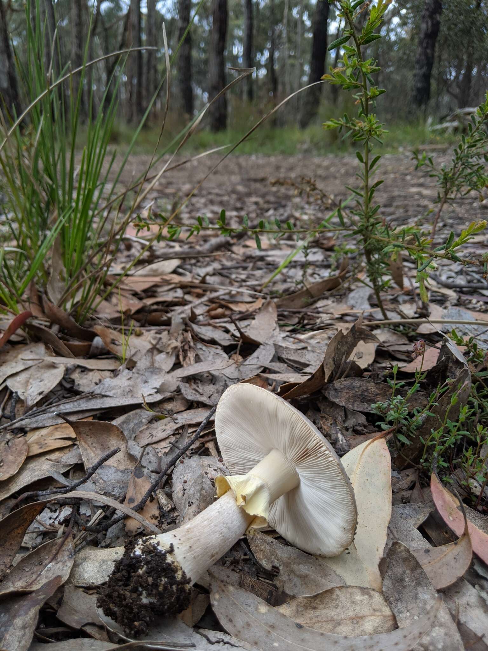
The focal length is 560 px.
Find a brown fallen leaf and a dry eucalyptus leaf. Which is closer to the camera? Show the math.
Brown fallen leaf: at (343, 611), depth ≈ 21.7 cm
Dry eucalyptus leaf: at (369, 513), depth ≈ 24.1 cm
Depths: 21.7 < 24.1
Answer: brown fallen leaf
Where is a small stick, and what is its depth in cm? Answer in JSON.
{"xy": [157, 478], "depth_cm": 26.2}
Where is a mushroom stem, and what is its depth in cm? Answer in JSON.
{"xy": [206, 536], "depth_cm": 23.2}
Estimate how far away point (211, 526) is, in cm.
23.5
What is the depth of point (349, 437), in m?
0.287
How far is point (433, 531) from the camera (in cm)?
24.7
